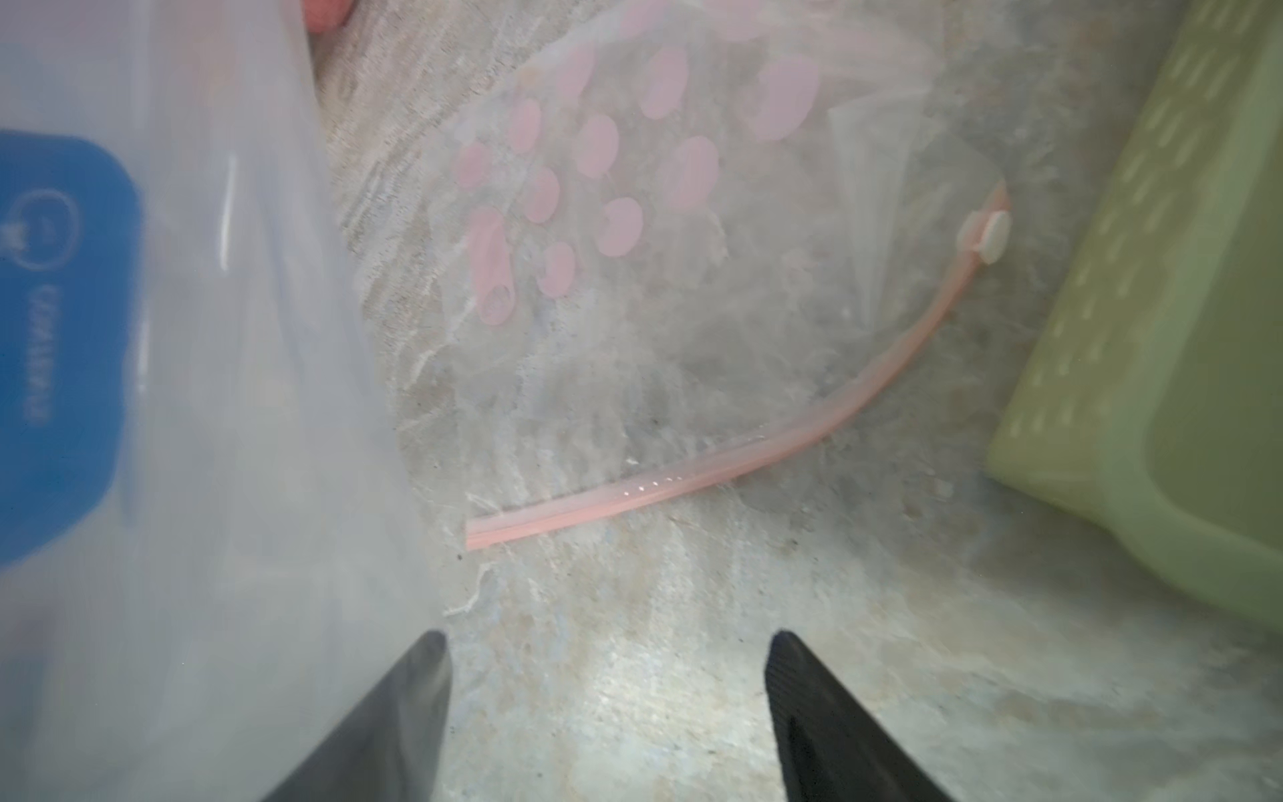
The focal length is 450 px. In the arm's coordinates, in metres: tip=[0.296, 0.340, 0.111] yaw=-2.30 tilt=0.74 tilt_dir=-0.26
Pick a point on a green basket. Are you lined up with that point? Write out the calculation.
Green basket: pixel (1138, 436)
Going straight down, the gripper lands at: (707, 577)
Offset right in the image ≈ 0.094 m
Offset up in the image ≈ 0.041 m
Image right, in the arm's axes = (cos(yaw), sin(yaw)) = (cos(-2.30), sin(-2.30)) = (-0.666, -0.746)
Image up, in the arm's axes = (-sin(yaw), cos(yaw)) = (0.746, -0.666)
Move = offset right · image right + offset up · image up = 0.094 · (-0.666, -0.746) + 0.041 · (0.746, -0.666) = (-0.032, -0.097) m
Target = tip + move = (0.296, 0.340) + (-0.032, -0.097) = (0.264, 0.243) m
Distance to move = √((-0.032)² + (-0.097)²) = 0.102 m
Lined up (within 0.02 m)? 0.102 ≥ 0.02, so no
